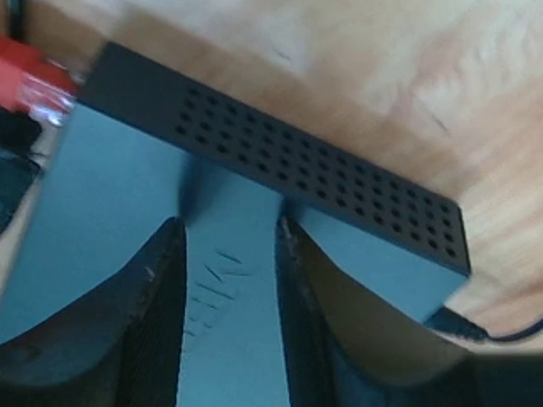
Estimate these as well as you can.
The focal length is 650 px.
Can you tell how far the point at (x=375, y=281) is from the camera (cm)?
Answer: 15.9
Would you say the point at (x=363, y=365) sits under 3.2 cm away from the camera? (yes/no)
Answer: no
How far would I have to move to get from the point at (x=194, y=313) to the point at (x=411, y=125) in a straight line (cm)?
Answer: 7.4
